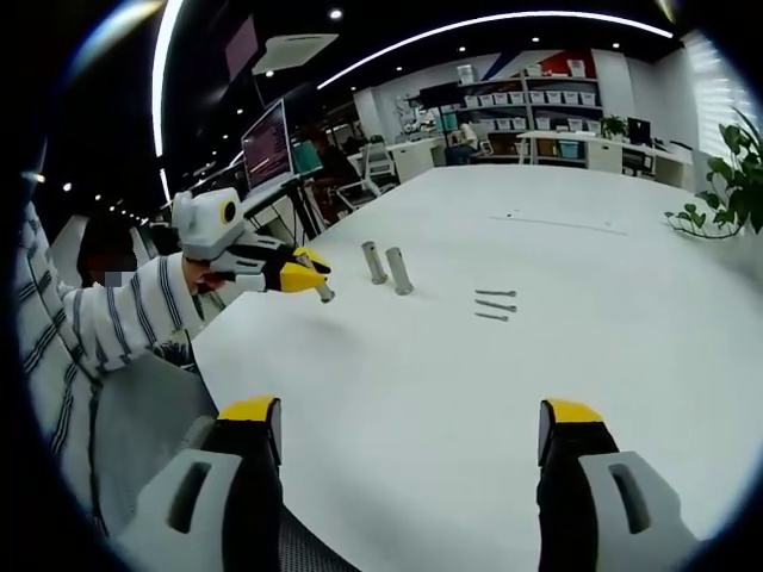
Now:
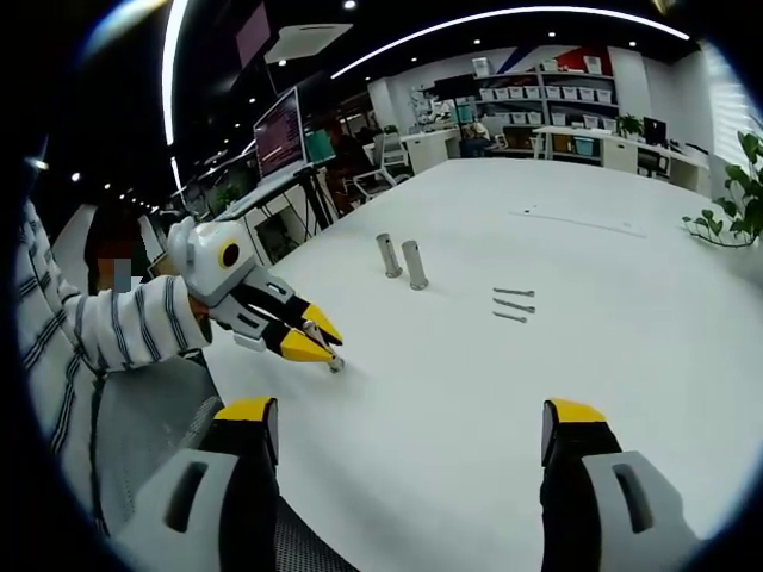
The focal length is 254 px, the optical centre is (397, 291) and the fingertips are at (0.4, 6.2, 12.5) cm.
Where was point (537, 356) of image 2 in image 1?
[520, 355]
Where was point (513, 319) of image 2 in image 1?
[494, 319]
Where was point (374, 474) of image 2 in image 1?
[368, 475]
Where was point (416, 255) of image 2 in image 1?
[400, 261]
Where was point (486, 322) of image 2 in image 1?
[470, 324]
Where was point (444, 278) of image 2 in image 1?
[428, 282]
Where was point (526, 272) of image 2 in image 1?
[509, 274]
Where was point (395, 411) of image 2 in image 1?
[385, 413]
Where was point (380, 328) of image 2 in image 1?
[368, 333]
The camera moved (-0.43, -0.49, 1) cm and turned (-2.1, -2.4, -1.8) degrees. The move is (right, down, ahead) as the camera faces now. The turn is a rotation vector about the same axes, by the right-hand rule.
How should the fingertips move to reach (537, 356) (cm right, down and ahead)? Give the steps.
In image 1: (520, 355)
Lens distortion: too large to triangulate
Depth ≈ 21.0 cm
Right of the camera ≈ 13.3 cm
Down from the camera ≈ 6.2 cm
From the fingertips = (right, down, depth) - fingertips = (13.3, 6.2, 21.0) - (0.4, 6.2, 12.5) = (12.9, 0.0, 8.5) cm
Between the fingers? no
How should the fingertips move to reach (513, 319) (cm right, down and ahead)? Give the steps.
In image 1: (494, 319)
Lens distortion: small
Corrected for the turn = (494, 319) rotated by (2.1, 2.4, 1.8) degrees = (505, 313)
Disparity in x = 505 - 513 = -8 px, too small to triangulate
Depth ≈ 25.5 cm
Right of the camera ≈ 12.6 cm
Down from the camera ≈ 3.1 cm
From the fingertips = (right, down, depth) - fingertips = (12.6, 3.1, 25.5) - (0.4, 6.2, 12.5) = (12.2, -3.1, 13.0) cm
Between the fingers? no
